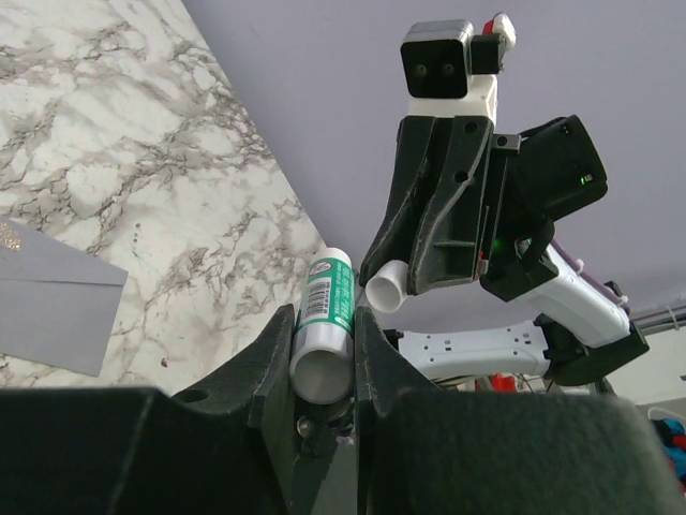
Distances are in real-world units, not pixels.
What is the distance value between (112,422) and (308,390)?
6.6 centimetres

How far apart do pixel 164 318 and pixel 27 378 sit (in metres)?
0.144

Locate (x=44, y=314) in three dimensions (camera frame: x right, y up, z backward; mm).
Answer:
(-257, -44, -354)

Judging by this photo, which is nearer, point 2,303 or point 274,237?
point 2,303

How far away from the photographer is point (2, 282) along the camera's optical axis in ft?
1.100

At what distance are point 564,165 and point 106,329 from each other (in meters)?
0.422

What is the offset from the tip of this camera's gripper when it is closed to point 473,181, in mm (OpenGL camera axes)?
(84, 68, -106)

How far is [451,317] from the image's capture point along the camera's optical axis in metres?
0.889

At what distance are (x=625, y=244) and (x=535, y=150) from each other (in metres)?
0.540

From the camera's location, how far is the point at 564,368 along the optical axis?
51.6cm

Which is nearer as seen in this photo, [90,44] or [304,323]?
[304,323]

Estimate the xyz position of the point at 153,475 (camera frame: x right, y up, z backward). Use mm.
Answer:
(-14, -15, -30)

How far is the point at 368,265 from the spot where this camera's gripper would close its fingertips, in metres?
0.070

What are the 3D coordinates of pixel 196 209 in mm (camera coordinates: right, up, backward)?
(-202, 71, -564)

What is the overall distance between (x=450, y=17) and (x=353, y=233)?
0.413 meters

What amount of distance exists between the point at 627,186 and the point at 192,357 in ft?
2.337

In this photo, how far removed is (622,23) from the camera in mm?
593

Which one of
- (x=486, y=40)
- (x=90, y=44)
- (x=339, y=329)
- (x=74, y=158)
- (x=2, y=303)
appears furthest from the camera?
(x=90, y=44)

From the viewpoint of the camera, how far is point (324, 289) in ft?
0.462

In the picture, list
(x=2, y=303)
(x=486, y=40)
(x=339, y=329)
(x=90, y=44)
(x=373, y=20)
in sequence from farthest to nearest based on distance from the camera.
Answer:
(x=373, y=20) > (x=90, y=44) > (x=2, y=303) > (x=486, y=40) > (x=339, y=329)

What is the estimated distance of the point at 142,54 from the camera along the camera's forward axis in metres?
0.581

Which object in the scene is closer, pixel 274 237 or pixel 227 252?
pixel 227 252

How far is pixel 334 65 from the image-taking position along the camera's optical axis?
2.388 feet

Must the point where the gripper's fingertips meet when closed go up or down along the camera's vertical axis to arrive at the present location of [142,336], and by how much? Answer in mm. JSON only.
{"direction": "down", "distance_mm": 57}

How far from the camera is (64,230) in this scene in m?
0.398

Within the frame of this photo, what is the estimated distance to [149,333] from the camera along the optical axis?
436mm

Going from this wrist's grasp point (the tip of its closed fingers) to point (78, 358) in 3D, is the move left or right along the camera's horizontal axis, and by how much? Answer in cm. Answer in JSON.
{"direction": "left", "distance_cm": 22.9}
